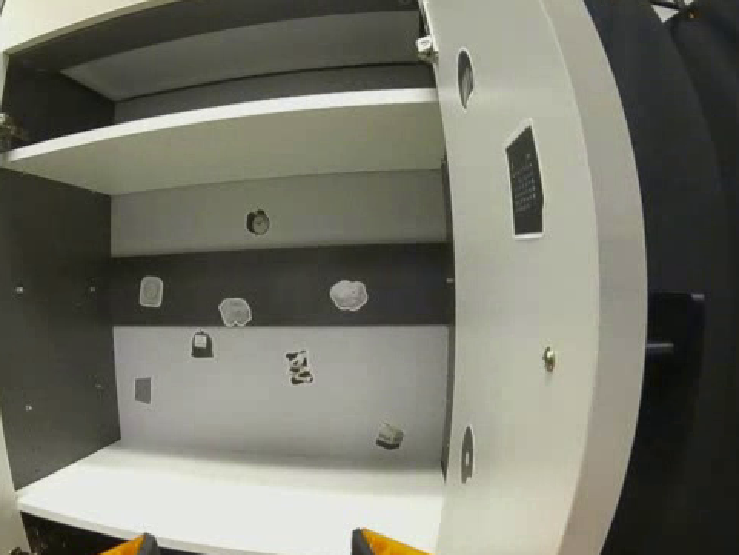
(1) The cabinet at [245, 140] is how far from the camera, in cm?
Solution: 47.9 cm from the camera.
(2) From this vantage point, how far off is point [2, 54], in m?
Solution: I'd say 0.418 m.
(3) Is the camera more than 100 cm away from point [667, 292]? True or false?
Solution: False.
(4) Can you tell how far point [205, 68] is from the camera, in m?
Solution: Somewhere near 0.618 m.
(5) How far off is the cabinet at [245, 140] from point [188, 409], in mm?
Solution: Approximately 472 mm.
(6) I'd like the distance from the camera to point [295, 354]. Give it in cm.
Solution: Approximately 68.3 cm.
